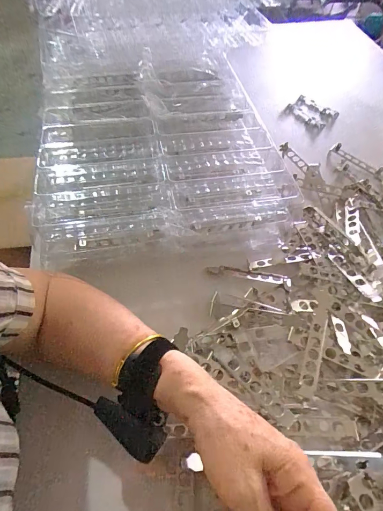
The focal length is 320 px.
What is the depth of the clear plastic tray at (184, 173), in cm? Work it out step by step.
Opposite edges: (32, 199), (302, 199)
Physical span ≈ 42.7 cm
Apparent span = 302 - 32 = 270 px
Depth = focal length · physical span / apparent span = 320 · 42.7 / 270 = 50.6 cm
